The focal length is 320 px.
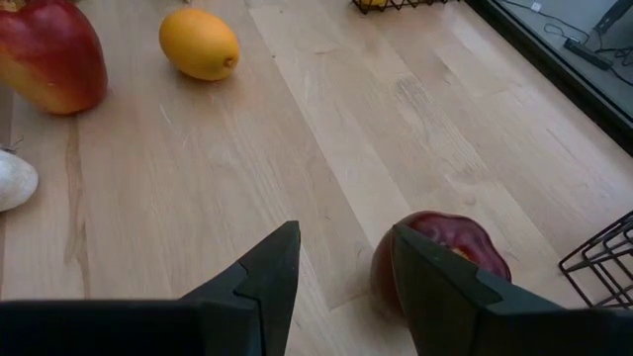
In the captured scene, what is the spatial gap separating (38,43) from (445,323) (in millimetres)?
293

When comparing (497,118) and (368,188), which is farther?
(497,118)

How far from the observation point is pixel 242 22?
369mm

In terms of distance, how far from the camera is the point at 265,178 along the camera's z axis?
0.261 metres

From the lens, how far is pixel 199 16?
280 millimetres

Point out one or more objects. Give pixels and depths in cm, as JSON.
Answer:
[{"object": "dark red apple", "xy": [471, 237], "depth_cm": 16.8}]

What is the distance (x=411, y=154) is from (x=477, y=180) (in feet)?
0.202

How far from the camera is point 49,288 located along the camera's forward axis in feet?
0.659

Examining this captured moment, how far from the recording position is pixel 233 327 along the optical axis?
0.044 meters

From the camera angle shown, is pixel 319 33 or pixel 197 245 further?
pixel 319 33

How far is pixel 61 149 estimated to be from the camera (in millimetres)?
254

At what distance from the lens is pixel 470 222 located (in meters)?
0.177

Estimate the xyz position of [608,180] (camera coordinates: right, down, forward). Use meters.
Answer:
(0.276, 0.001, 0.301)

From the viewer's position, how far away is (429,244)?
0.286ft

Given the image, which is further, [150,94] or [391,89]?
[391,89]

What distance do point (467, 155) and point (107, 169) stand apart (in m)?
0.309

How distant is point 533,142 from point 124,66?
411 mm

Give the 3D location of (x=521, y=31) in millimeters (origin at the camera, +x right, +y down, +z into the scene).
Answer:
(251, -183, 391)
